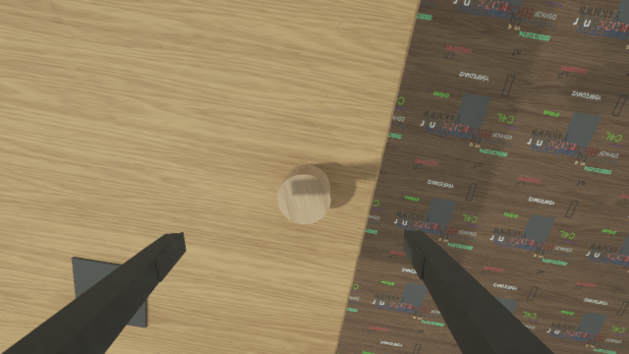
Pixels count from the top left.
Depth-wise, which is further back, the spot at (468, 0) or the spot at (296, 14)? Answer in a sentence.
Comparing how far the spot at (468, 0) and the spot at (296, 14) are from the camera, the farther is the spot at (468, 0).
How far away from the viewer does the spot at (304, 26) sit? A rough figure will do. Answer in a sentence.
In this image, the depth of the spot at (304, 26) is roughly 18 cm.
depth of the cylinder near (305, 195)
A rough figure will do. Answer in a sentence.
Along the camera's viewing axis, the cylinder near (305, 195) is 19 cm out.
